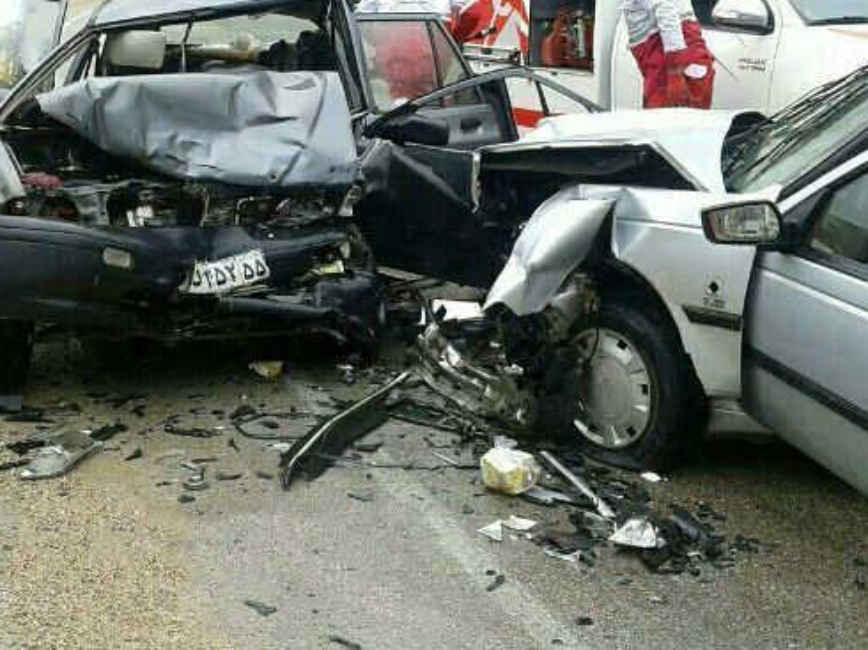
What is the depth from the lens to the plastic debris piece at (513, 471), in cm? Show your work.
Edge pixels: (479, 469), (540, 469)
Physical size across the line of sight: about 20.8 cm
Size in the image = 540 - 479 = 61 px
Focal length: about 1220 px
Distance = focal length * physical size / size in the image = 1220 * 20.8 / 61 = 416.0 cm
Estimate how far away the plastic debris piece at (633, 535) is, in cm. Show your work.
Edge pixels: (609, 536), (666, 543)
Physical size across the line of sight: about 17.8 cm
Size in the image = sqrt((666 - 609)^2 + (543 - 536)^2) = 57 px
Distance = focal length * physical size / size in the image = 1220 * 17.8 / 57 = 381.0 cm
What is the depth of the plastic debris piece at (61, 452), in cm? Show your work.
Edge pixels: (23, 479), (89, 433)
Physical size across the line of sight: about 30.3 cm
Size in the image = sqrt((89 - 23)^2 + (479 - 433)^2) = 80 px
Distance = focal length * physical size / size in the image = 1220 * 30.3 / 80 = 462.1 cm
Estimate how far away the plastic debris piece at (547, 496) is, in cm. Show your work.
Edge pixels: (522, 492), (573, 502)
Physical size across the line of sight: about 17.3 cm
Size in the image = sqrt((573 - 522)^2 + (502 - 492)^2) = 52 px
Distance = focal length * physical size / size in the image = 1220 * 17.3 / 52 = 405.9 cm
